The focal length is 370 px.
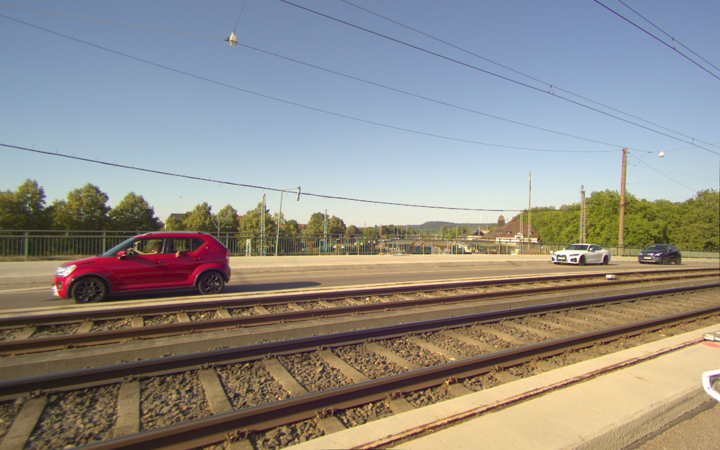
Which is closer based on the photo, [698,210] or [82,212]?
[82,212]

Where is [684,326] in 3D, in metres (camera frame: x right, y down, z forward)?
(5.20, 1.54, 5.96)

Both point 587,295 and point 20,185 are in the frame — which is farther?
point 20,185

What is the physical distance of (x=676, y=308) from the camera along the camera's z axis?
287 inches

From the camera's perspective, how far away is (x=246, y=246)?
31.6 ft

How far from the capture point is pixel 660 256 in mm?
30008

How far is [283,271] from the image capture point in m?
14.6

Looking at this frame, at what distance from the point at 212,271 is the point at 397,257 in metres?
12.1

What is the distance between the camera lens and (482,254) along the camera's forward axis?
24.7m

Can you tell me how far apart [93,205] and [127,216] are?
24.5 feet

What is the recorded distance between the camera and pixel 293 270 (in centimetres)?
1501

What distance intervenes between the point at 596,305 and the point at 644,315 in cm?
84

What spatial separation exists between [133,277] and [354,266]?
1014 centimetres

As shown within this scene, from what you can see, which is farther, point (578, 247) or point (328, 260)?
point (578, 247)

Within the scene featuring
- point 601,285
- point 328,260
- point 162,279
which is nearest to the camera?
point 162,279

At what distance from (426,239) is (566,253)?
8.88 m

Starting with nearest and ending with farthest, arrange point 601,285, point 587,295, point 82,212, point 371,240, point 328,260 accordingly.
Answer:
point 587,295 → point 601,285 → point 328,260 → point 371,240 → point 82,212

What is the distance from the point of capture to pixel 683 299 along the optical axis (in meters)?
8.55

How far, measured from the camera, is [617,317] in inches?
253

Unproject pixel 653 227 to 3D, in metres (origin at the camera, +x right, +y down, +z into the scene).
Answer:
(40.32, -0.11, 51.30)

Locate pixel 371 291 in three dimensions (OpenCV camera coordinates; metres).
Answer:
(0.19, 1.42, 8.52)

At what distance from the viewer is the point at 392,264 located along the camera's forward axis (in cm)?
1862

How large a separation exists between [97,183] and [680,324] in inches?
3027
